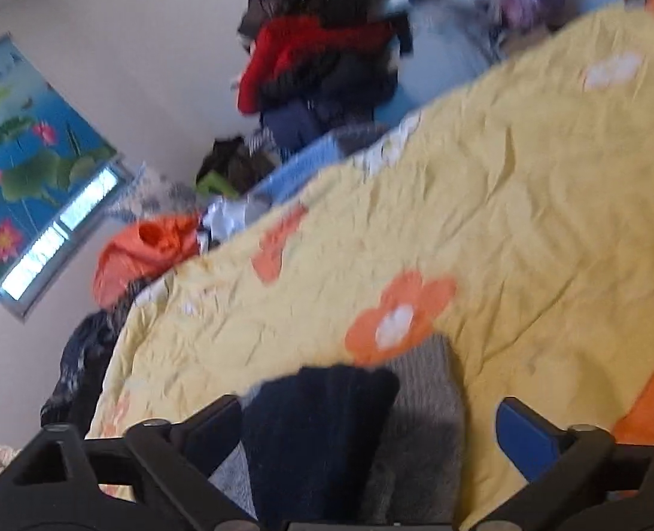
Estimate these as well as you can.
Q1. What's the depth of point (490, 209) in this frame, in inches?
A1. It's roughly 11.6 inches from the lens.

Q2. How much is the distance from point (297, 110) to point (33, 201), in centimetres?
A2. Just about 161.7 centimetres.

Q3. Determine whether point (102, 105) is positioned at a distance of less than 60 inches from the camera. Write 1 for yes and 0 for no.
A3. 0

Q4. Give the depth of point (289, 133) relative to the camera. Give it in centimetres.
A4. It's 161.1 centimetres away.

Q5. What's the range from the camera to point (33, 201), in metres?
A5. Estimated at 2.071 metres.

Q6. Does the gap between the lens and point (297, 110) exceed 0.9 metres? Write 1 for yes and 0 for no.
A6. 1

